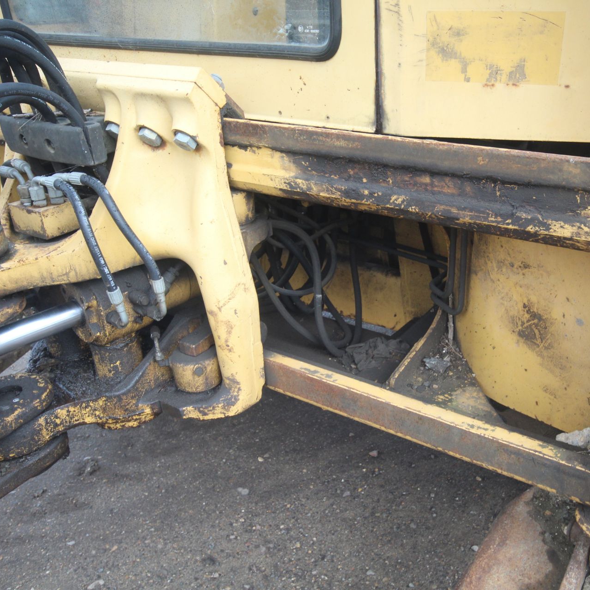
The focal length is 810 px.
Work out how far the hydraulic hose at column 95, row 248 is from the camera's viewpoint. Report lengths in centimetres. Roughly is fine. 160 centimetres
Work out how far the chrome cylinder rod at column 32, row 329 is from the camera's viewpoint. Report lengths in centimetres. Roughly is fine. 166 centimetres
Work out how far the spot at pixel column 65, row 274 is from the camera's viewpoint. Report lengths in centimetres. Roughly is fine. 168 centimetres
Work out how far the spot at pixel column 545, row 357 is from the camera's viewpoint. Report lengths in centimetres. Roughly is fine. 165 centimetres
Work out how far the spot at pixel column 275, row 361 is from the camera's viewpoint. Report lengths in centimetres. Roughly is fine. 184 centimetres
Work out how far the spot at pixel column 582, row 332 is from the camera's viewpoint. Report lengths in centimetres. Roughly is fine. 157 centimetres
